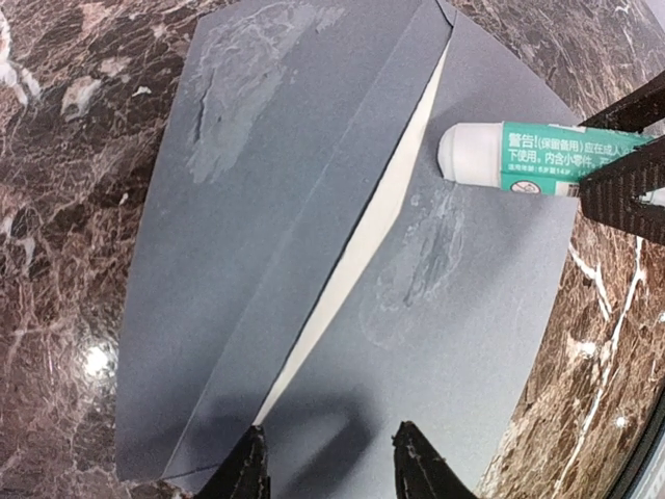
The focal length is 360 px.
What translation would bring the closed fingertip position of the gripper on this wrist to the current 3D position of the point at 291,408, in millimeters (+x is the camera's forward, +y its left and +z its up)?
(6, 12, 8)

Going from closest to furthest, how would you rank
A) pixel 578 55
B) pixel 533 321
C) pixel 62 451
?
pixel 62 451 < pixel 533 321 < pixel 578 55

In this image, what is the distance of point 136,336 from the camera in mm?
88

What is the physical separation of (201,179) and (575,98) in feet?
0.647

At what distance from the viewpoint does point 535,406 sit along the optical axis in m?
0.126

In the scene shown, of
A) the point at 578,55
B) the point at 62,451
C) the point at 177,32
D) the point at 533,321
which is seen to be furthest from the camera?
the point at 578,55

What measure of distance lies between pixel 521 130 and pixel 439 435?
0.106 m

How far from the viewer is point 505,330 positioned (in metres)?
0.122

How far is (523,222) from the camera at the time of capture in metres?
0.129

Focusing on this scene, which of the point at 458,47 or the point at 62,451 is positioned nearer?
the point at 62,451

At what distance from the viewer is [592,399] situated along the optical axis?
0.453ft

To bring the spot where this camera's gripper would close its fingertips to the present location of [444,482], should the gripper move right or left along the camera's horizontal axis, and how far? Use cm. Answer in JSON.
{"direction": "right", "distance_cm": 2.3}

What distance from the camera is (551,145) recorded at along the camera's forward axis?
0.287 ft

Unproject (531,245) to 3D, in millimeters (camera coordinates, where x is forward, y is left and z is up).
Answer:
(129, -85, 2)

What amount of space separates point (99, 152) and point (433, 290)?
0.379 ft

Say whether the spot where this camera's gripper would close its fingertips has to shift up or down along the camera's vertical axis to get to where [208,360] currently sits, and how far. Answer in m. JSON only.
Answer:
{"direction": "up", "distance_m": 0.024}

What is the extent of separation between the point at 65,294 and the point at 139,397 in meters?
0.037

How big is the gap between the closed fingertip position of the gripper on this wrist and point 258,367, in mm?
30

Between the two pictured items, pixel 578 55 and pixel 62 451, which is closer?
pixel 62 451

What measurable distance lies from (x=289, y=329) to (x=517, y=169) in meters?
0.083

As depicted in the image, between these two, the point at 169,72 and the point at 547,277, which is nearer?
the point at 169,72

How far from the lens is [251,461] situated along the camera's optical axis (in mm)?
79

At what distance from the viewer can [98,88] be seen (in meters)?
0.091

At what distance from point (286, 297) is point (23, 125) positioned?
0.345 ft

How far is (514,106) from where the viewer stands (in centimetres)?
13.6

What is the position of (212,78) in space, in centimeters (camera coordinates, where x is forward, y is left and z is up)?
(10.2, 3.6, 5.5)

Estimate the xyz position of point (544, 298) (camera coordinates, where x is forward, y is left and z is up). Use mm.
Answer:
(130, -94, -20)
